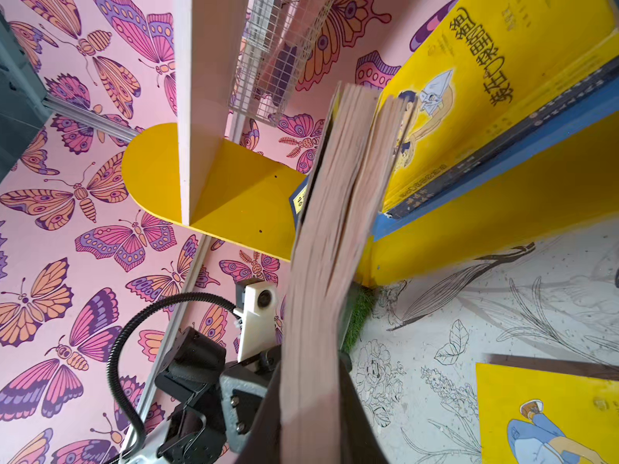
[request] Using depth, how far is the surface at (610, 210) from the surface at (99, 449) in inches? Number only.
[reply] 40.5
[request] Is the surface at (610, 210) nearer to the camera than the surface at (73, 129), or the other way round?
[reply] surface at (610, 210)
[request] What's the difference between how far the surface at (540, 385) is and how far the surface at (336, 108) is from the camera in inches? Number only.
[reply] 6.4
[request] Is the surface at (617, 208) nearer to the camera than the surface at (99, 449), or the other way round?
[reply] surface at (617, 208)
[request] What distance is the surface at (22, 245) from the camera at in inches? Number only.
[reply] 27.2
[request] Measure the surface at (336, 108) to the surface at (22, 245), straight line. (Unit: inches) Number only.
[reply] 38.7
